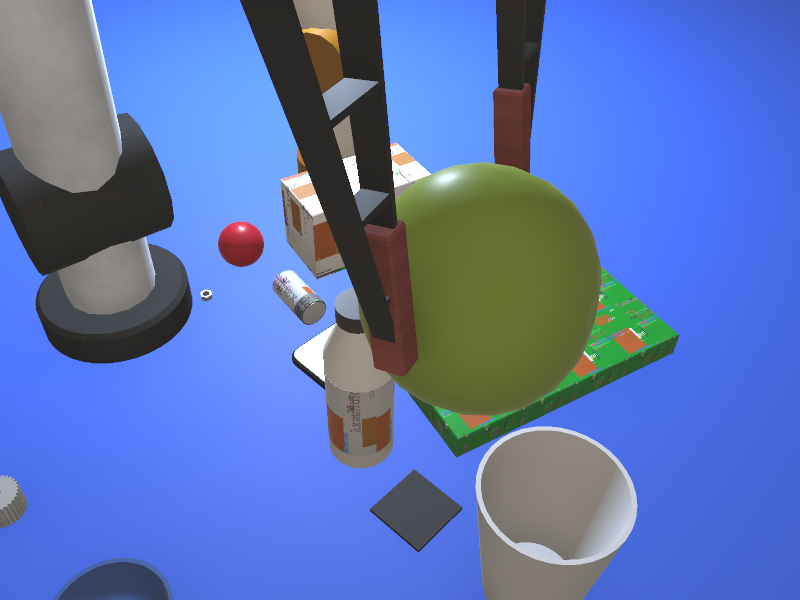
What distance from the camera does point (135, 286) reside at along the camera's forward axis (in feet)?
2.168

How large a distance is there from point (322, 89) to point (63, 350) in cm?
33.4

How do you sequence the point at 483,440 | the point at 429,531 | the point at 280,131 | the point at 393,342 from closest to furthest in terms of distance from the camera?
the point at 393,342
the point at 429,531
the point at 483,440
the point at 280,131

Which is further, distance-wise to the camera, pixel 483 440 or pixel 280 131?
pixel 280 131

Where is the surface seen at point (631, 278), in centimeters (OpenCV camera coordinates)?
(22.1, -2.0, 75.9)

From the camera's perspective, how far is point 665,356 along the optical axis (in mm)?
685

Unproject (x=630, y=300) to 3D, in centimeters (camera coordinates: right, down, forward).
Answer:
(20.3, 0.0, 70.2)

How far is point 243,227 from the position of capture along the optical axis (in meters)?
0.737

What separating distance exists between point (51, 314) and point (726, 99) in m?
0.828

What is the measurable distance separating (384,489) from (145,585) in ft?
0.572

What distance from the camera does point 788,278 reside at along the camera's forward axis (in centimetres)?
76.3

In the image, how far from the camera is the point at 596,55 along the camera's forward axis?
1090 mm

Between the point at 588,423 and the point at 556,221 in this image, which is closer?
the point at 556,221

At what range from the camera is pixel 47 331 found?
663mm

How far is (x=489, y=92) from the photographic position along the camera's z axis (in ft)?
3.319

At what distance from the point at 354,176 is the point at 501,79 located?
538 mm

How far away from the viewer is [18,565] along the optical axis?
21.15 inches
